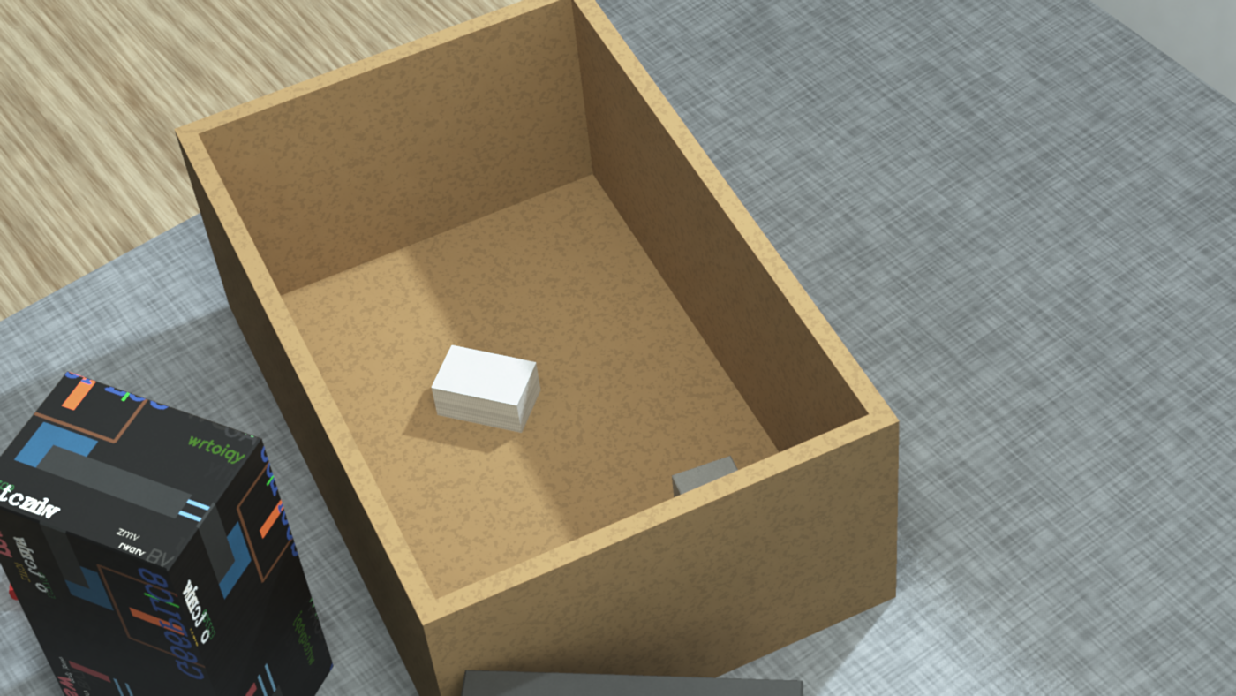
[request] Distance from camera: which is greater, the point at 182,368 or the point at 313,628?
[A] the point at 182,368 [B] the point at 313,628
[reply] A
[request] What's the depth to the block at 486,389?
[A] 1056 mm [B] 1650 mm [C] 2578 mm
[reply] A
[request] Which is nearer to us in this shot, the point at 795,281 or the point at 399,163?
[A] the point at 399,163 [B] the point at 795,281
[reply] B
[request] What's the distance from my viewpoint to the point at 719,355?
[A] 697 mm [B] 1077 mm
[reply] B
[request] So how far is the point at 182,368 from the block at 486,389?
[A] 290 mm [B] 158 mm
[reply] B
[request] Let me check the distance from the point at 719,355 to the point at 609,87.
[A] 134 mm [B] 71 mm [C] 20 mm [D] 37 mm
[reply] A
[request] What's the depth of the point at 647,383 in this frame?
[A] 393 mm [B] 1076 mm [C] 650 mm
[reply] B
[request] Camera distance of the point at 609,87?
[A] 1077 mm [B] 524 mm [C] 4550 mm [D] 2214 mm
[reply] A
